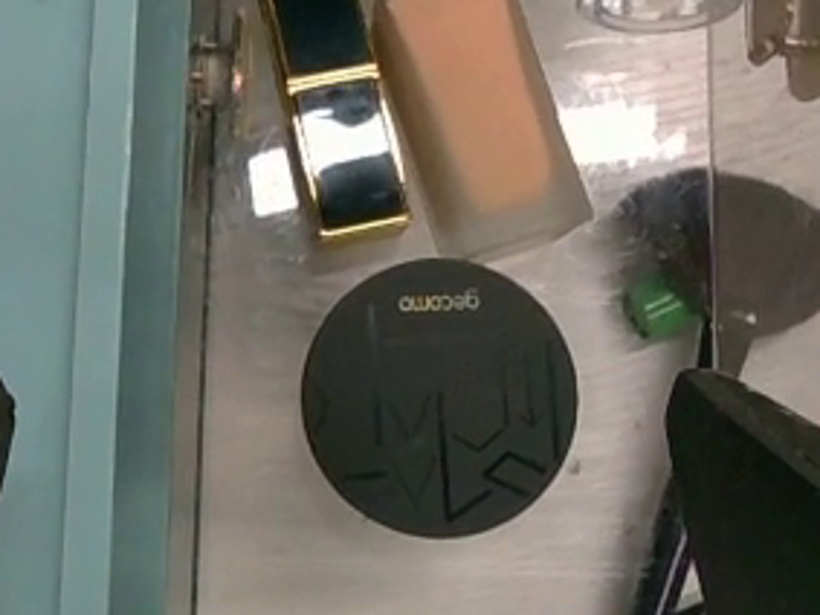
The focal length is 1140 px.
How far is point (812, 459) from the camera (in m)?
0.11
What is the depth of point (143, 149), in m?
0.28
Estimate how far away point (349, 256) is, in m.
0.27
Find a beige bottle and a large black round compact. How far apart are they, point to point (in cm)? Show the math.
Beige bottle: at (465, 79), depth ~ 26.1 cm
Large black round compact: at (438, 384), depth ~ 25.2 cm
Offset across the image ~ 6.9 cm
Depth offset = 26.1 - 25.2 = 0.9 cm
Total distance = sqrt(offset across the image**2 + depth offset**2) = sqrt(6.9**2 + 0.9**2) = 7.0 cm
